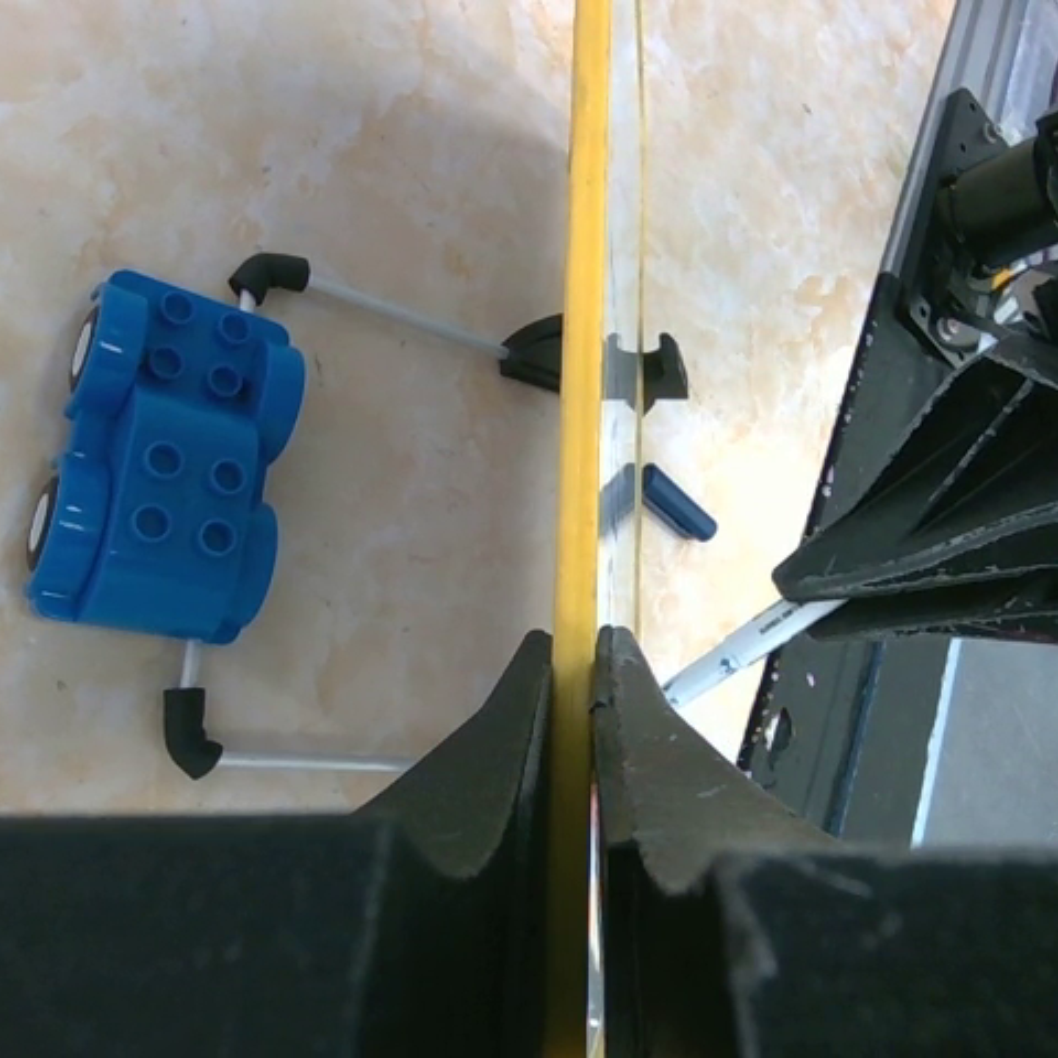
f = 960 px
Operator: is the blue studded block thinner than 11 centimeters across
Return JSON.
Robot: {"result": true}
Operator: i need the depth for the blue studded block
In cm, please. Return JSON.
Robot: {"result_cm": 23.3}
